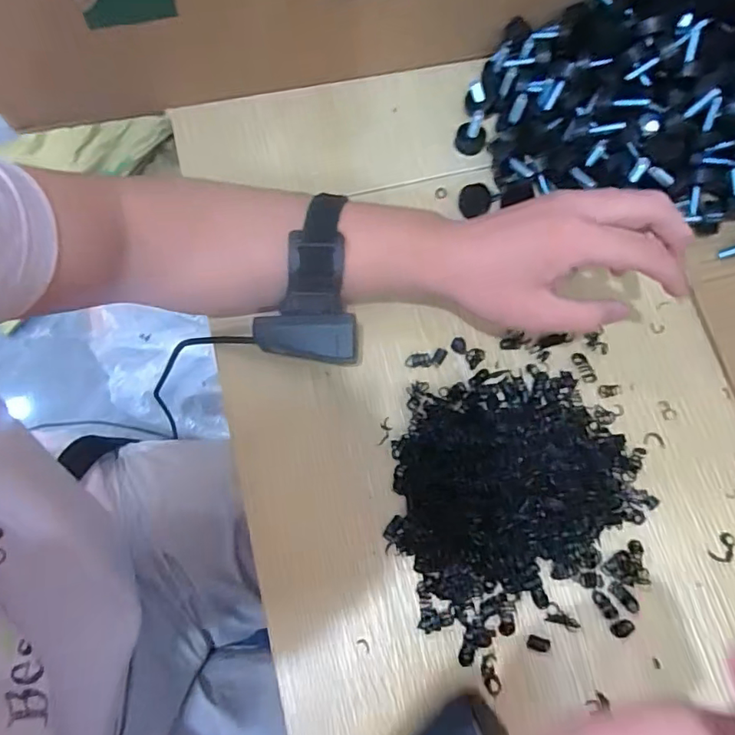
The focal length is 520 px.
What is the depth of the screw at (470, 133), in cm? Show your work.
Edge pixels: (476, 111), (476, 154)
Real size ~ 3.4 cm
Size in pixels = 154 - 111 = 43 px
Distance from the camera = focal length * real size / size in pixels = 520 * 3.4 / 43 = 41.1 cm
